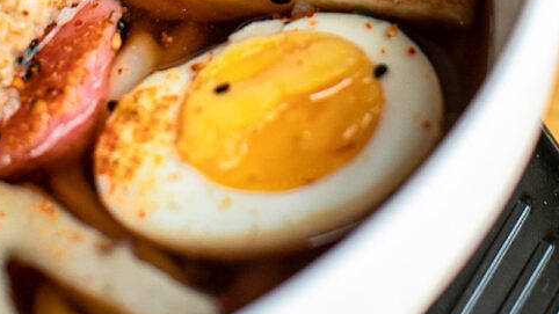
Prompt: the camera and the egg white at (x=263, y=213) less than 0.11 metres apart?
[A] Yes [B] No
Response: [B] No

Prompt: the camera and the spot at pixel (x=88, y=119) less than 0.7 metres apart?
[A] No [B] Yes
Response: [B] Yes

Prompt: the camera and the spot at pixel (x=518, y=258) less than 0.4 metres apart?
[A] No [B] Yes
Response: [B] Yes

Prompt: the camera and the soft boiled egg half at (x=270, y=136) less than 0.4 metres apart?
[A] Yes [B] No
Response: [A] Yes

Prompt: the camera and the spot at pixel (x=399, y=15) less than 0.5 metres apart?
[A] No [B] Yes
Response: [B] Yes

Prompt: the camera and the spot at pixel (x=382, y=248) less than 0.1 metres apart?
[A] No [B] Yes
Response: [A] No

